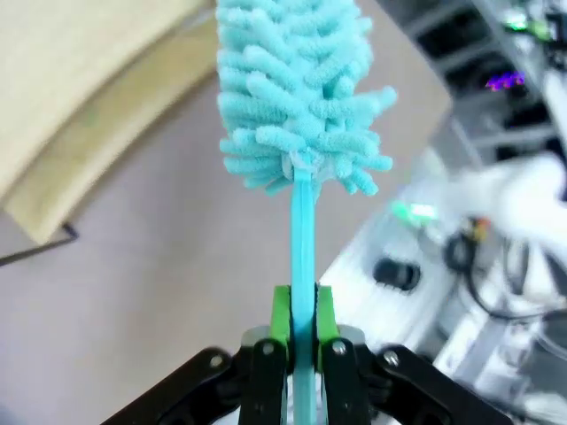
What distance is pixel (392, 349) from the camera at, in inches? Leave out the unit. 3.9
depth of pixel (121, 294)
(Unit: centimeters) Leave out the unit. 47.0
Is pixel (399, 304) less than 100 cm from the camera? Yes.
